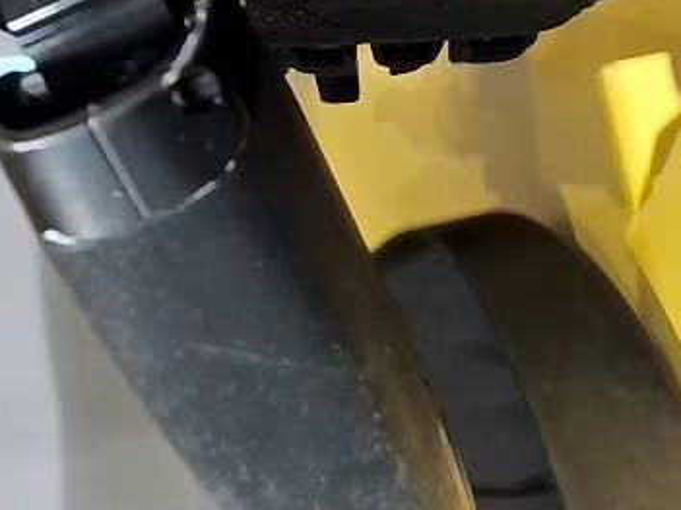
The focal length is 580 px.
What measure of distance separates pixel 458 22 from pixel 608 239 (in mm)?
117

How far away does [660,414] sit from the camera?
0.147 metres

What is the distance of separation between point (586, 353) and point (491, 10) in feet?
0.362

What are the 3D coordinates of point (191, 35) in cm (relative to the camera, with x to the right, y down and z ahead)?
(-1.4, -2.1, 5.4)

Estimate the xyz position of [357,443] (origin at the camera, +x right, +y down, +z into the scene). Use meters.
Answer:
(0.002, 0.023, 0.074)

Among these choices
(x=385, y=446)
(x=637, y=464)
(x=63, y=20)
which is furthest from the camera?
(x=637, y=464)

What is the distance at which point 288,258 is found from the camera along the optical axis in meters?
0.065

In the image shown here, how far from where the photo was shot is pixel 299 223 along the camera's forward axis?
65 millimetres

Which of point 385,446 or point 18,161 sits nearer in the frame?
point 18,161

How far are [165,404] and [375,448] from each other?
0.087 ft

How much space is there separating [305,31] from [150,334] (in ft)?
0.140

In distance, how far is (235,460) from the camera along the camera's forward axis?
0.071 metres

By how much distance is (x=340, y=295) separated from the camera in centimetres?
7.0

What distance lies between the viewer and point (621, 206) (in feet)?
0.532

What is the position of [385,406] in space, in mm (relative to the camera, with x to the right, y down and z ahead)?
(5, 19, 75)

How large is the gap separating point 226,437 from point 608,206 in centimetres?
13.7

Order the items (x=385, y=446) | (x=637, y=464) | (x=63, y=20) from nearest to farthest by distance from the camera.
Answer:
1. (x=63, y=20)
2. (x=385, y=446)
3. (x=637, y=464)

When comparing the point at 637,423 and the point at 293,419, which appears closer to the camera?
the point at 293,419

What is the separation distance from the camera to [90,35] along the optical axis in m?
0.054

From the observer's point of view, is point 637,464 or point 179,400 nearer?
point 179,400

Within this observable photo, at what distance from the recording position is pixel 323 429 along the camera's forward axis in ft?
0.236

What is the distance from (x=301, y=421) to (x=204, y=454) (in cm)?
1.2

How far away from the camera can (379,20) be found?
0.070 m
